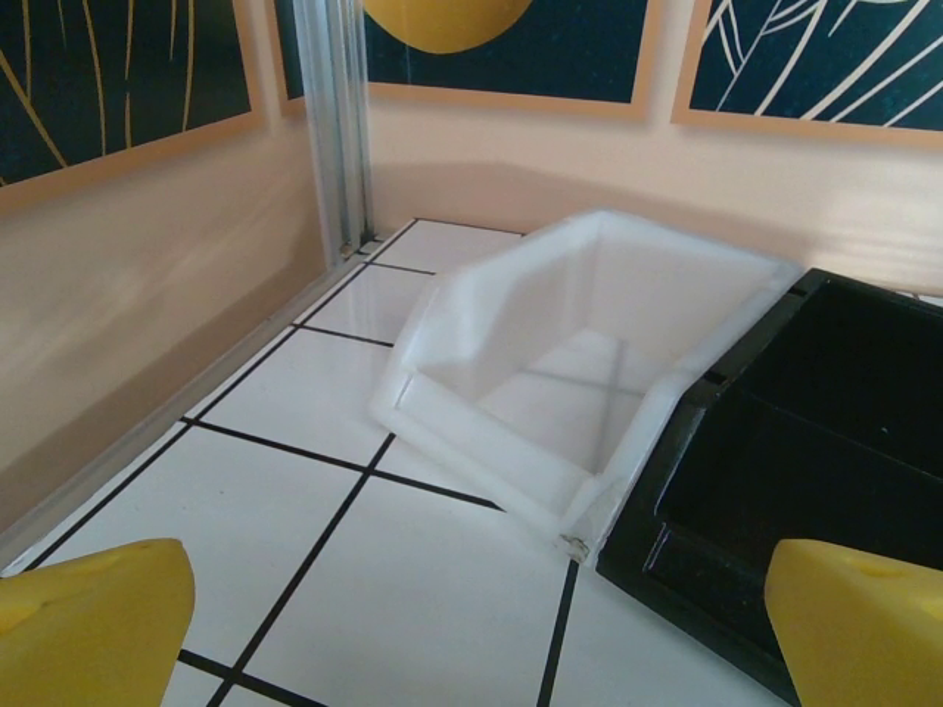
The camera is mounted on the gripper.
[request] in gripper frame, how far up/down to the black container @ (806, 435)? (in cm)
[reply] 9.5 down
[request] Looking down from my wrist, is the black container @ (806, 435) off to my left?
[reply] Nope
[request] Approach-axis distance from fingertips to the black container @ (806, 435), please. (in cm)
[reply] 17.9
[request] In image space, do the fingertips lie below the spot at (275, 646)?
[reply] Nope
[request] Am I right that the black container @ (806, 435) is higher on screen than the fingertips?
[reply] Yep
